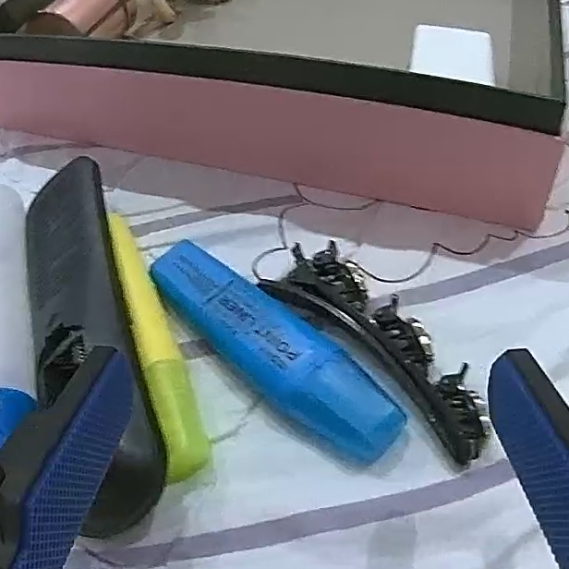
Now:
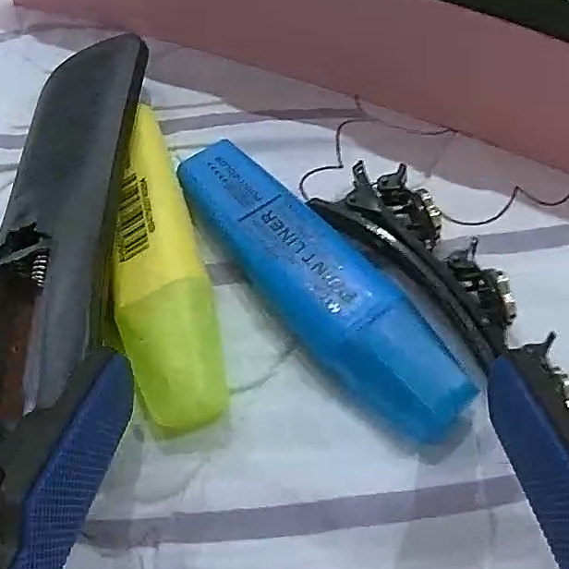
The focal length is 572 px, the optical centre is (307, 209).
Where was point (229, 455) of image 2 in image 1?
[215, 490]
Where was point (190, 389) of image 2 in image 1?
[178, 447]
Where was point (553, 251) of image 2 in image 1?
[470, 294]
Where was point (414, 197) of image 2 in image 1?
[342, 267]
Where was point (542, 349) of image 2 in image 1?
[461, 378]
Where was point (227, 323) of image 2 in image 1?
[202, 389]
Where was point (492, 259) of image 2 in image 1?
[414, 309]
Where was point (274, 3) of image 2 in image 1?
[215, 115]
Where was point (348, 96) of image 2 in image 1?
[289, 183]
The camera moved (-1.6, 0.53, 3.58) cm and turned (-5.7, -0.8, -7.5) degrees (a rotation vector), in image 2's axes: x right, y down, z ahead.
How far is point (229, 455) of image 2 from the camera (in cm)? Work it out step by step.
Match in image 1: (215, 490)
Lens distortion: too large to triangulate
Depth ≈ 12.0 cm
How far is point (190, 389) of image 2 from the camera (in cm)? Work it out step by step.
Match in image 1: (178, 447)
Lens distortion: too large to triangulate
Depth ≈ 12.1 cm
